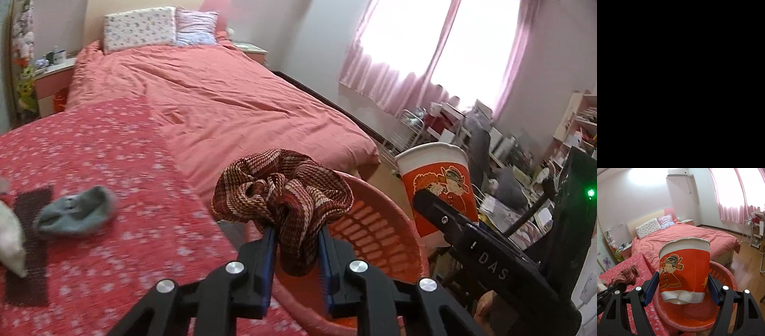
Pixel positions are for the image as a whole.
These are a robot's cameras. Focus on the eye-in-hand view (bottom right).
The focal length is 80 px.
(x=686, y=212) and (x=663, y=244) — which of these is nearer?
(x=663, y=244)

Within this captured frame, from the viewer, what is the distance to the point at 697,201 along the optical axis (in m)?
2.52

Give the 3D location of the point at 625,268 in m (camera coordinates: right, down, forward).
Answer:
(-0.341, 0.098, 0.398)

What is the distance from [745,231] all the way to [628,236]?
320.1 cm

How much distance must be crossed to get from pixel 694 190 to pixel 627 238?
2.84m

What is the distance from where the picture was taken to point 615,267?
434mm

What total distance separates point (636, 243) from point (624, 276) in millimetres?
1725

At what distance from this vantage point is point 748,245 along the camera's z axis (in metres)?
1.30

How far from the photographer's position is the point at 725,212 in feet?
5.85

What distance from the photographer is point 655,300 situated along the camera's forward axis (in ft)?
0.69

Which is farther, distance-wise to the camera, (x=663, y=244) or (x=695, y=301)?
(x=663, y=244)

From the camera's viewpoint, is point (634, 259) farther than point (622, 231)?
No

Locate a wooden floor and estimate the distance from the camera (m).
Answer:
[747,258], 1.037 m

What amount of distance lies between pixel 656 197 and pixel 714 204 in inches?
70.25

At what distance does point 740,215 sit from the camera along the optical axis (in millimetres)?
1389

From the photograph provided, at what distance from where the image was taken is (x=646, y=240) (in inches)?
63.59

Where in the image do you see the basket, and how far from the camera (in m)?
[727, 279], 0.223 m

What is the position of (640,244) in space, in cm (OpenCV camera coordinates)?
(-83.2, -16.5, 150.5)

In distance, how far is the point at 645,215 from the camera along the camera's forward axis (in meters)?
1.91
